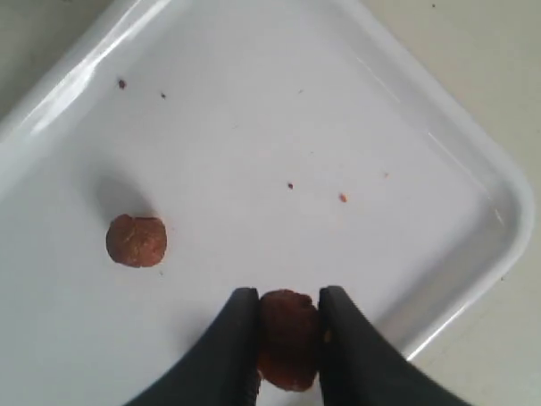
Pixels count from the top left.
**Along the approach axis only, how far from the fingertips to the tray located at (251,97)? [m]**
Roughly 0.096 m.

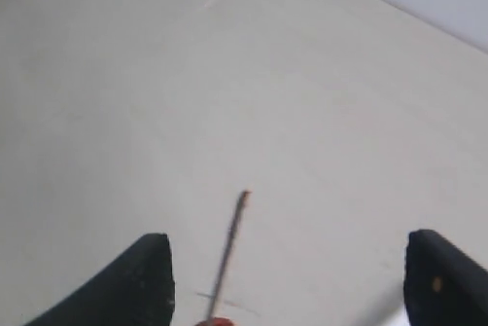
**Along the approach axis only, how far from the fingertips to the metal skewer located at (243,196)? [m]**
Roughly 0.317 m.

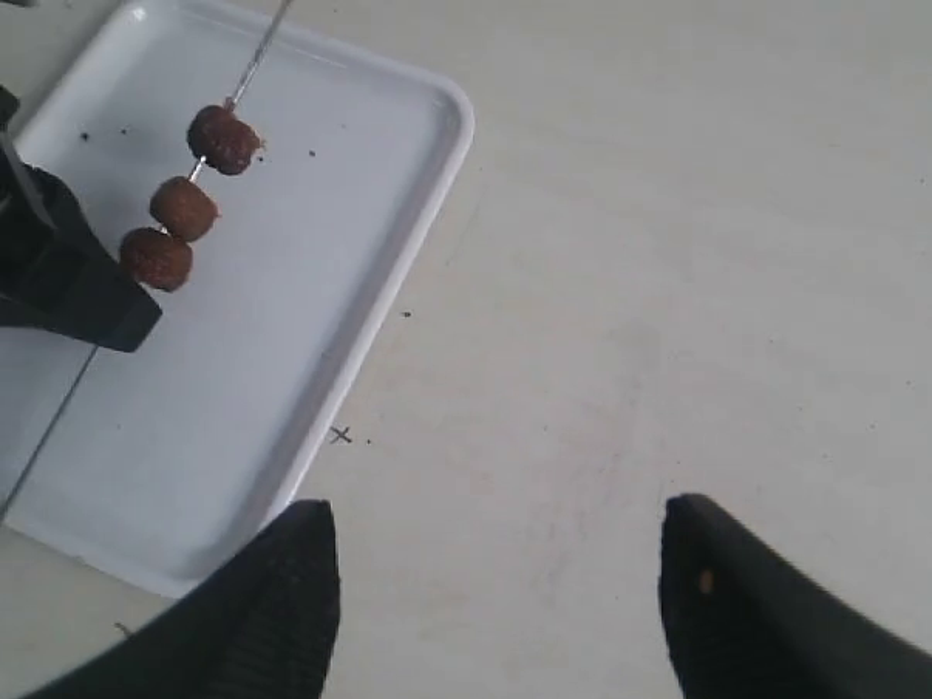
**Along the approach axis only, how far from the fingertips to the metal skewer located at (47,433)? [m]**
Roughly 0.186 m.

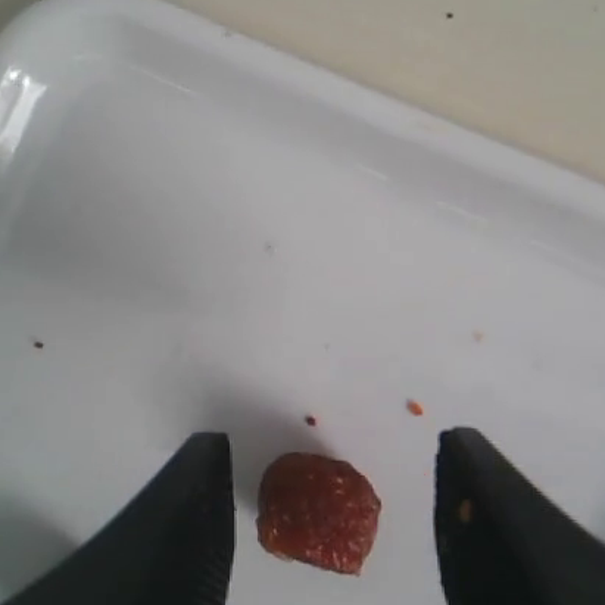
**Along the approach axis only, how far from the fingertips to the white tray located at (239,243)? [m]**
Roughly 0.063 m.

